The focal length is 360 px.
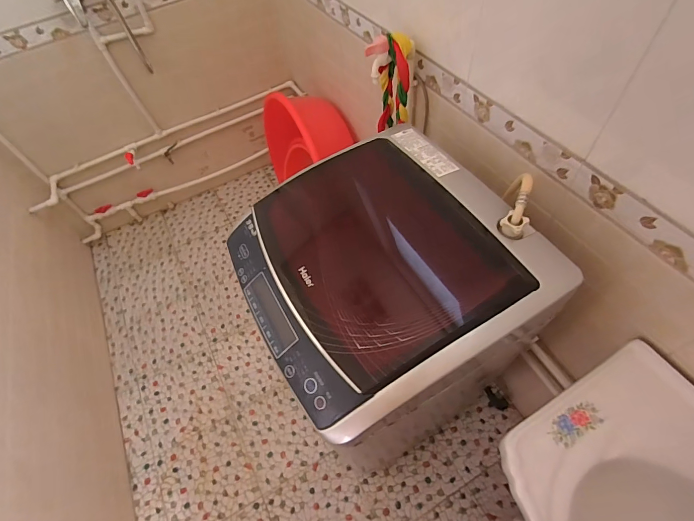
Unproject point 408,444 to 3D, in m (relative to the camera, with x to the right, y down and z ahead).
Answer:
(0.218, 0.651, 1.280)

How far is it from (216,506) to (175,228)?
132.1 centimetres

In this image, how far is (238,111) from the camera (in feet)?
5.98

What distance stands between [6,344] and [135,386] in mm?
508

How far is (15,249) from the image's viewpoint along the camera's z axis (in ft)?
4.19

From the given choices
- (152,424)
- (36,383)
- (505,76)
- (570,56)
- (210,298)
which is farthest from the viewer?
(210,298)

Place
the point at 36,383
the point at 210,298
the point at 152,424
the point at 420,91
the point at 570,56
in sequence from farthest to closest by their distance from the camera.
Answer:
1. the point at 210,298
2. the point at 152,424
3. the point at 36,383
4. the point at 420,91
5. the point at 570,56

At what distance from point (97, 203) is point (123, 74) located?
25.67 inches

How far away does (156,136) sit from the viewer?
5.497ft

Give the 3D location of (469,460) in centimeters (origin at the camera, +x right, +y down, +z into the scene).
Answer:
(42.1, 68.4, 123.9)

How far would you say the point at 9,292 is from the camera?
1.15 meters

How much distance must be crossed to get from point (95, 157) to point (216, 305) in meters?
0.85

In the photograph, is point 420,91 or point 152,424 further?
point 152,424

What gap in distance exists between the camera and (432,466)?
124.1 cm

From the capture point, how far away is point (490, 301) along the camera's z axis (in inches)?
23.00

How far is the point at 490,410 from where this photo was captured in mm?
1338

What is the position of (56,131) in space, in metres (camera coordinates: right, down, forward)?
(-1.185, -0.525, 1.476)

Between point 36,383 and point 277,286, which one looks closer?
point 277,286

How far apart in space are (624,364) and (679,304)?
0.14 metres

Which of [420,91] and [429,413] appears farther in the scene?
[429,413]

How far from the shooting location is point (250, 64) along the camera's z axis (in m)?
1.69

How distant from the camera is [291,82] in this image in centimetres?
182.6

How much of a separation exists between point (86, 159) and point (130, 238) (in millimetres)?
455
